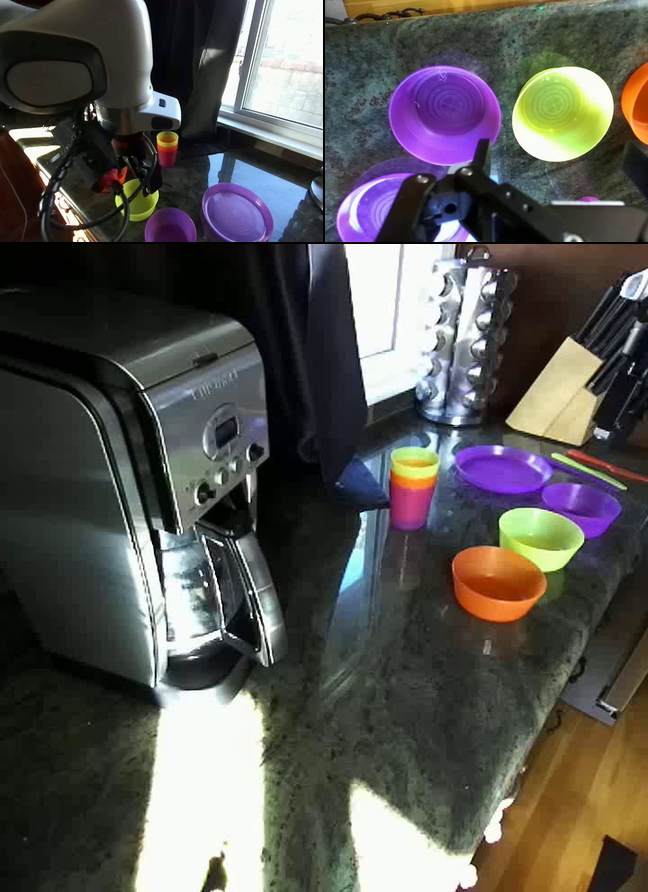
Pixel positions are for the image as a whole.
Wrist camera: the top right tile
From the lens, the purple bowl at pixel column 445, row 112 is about 0.320 m away.
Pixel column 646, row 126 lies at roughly 0.333 m from the camera.
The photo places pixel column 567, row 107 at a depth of 0.321 m.
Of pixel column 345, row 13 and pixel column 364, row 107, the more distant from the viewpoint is pixel column 345, row 13.
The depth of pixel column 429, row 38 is 0.285 m.
